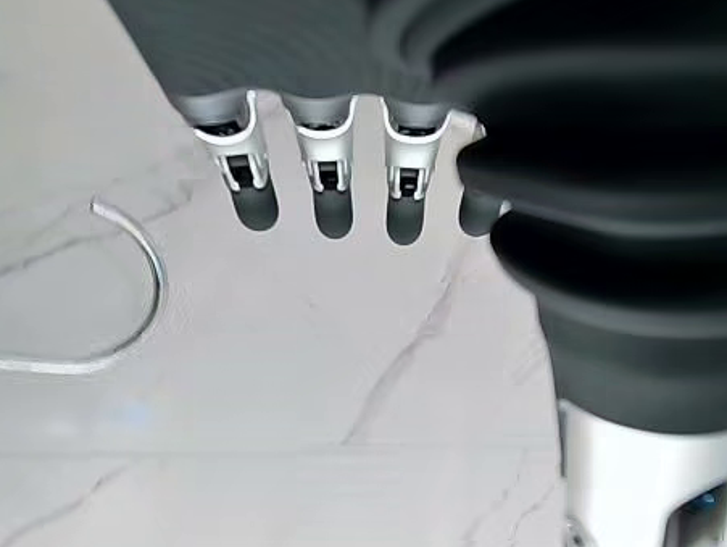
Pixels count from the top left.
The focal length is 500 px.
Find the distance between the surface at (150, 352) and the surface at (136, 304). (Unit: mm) It's about 78 mm.
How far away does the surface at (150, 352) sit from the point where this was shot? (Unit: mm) That's 800 mm.
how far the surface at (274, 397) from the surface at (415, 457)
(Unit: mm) approx 323 mm
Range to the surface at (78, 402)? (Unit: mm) Approximately 749 mm.
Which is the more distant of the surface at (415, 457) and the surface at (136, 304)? The surface at (415, 457) lies farther out.
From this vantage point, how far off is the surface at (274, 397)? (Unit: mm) That's 868 mm.
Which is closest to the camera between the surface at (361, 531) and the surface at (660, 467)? The surface at (660, 467) is the nearer one.
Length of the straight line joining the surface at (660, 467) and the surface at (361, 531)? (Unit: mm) Straight line: 954 mm.
